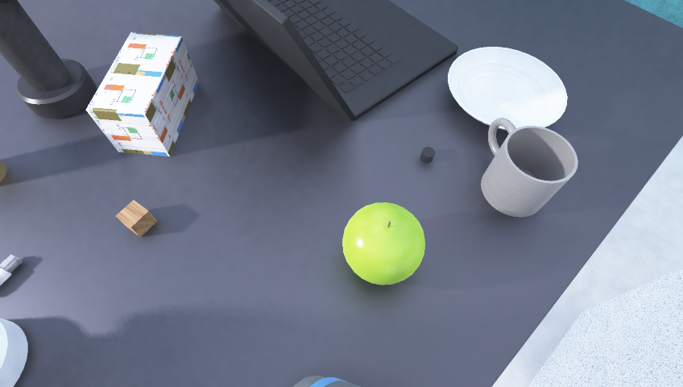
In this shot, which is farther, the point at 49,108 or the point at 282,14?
the point at 49,108

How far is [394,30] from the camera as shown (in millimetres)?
616

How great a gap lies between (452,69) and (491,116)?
88 millimetres

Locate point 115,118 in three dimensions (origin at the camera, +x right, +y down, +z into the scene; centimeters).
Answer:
(-25.7, -8.5, 43.4)

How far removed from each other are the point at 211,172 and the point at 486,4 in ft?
1.84

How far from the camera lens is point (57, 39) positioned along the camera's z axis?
1.971ft

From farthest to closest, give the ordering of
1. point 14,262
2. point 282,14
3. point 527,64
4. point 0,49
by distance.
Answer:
point 527,64 > point 0,49 > point 14,262 > point 282,14

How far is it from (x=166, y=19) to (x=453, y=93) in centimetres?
48.1

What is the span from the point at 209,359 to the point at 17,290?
0.22m

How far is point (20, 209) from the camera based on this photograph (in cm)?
44.6

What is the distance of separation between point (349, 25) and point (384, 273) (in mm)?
434

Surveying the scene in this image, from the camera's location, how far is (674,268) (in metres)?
1.41

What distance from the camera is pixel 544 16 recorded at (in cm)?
66.6

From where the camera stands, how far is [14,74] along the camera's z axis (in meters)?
0.56

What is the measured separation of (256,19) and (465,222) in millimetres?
335

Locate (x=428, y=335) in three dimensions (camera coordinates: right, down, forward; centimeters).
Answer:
(8.8, 14.4, 38.6)

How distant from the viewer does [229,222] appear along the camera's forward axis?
1.460 ft

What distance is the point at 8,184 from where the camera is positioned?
463 millimetres

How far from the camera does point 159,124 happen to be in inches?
17.91

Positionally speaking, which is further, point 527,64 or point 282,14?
point 527,64

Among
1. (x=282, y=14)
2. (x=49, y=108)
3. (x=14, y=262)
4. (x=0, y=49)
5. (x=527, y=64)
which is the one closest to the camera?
(x=282, y=14)

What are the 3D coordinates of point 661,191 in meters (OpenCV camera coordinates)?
(1.326, -0.008, 1.579)
